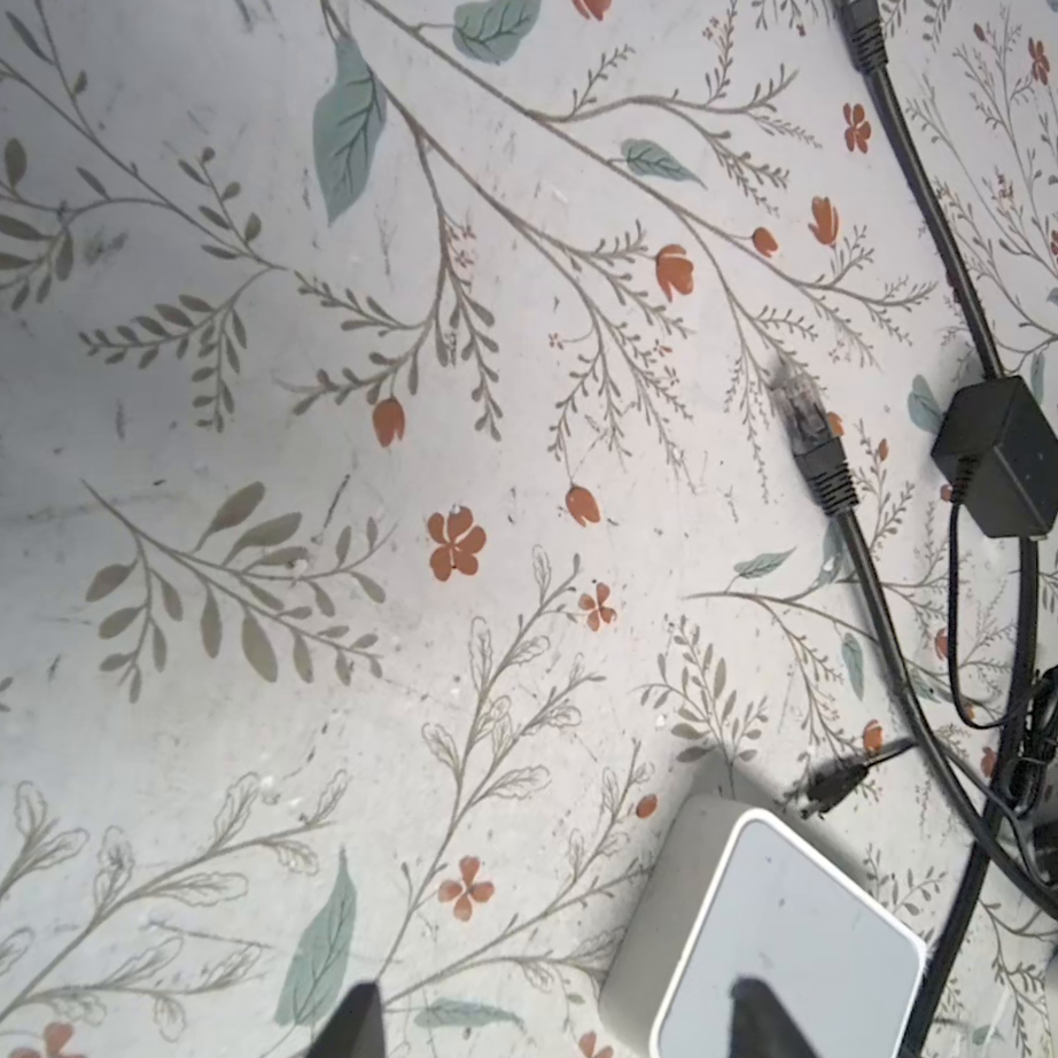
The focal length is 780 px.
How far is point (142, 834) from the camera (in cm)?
15.3
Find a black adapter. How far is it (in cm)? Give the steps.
Location: (1002, 458)
Edges: (960, 389), (1043, 534)
Span in pixels = sqrt((1043 - 960)^2 + (534 - 389)^2) = 167 px
Real span: about 6.1 cm
Distance = focal length * real span / span in pixels = 780 * 6.1 / 167 = 28.5 cm
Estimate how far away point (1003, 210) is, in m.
0.331
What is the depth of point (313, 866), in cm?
17.1
